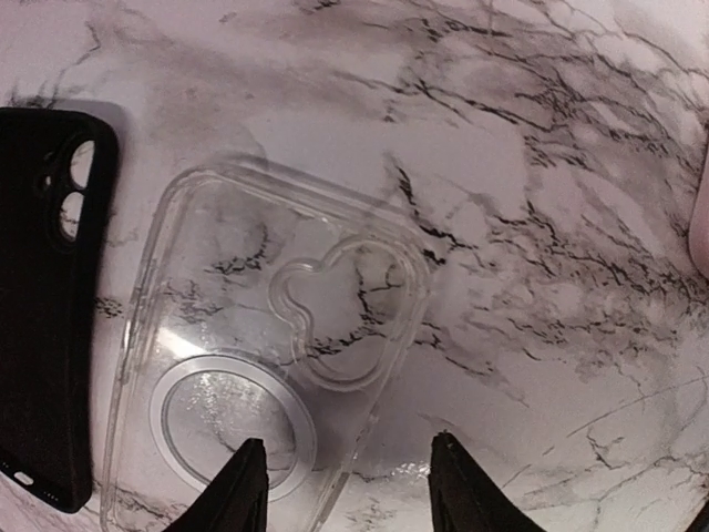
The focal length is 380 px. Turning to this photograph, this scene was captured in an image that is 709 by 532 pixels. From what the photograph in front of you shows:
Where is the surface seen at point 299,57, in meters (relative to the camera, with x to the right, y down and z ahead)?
(-0.014, -0.061, 0.102)

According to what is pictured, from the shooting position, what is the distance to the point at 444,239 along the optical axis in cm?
10.4

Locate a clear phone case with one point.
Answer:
[255,377]

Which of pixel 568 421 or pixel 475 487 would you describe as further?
pixel 568 421

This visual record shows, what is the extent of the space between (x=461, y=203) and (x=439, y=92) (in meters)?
0.033

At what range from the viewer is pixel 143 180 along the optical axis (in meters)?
0.105

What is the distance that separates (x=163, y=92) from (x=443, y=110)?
8.7 centimetres

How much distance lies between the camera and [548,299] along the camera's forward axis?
104 mm

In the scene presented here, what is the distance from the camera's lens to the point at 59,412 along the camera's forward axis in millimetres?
105

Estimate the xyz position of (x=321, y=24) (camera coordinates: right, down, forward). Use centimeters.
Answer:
(-0.7, -7.3, 10.1)

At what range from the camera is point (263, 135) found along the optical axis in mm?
104

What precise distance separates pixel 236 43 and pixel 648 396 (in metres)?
0.189

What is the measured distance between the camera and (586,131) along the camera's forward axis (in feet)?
0.333

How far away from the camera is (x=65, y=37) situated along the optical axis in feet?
0.337

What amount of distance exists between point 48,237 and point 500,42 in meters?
0.162

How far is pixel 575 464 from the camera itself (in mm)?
107

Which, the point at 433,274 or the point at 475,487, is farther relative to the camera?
the point at 433,274
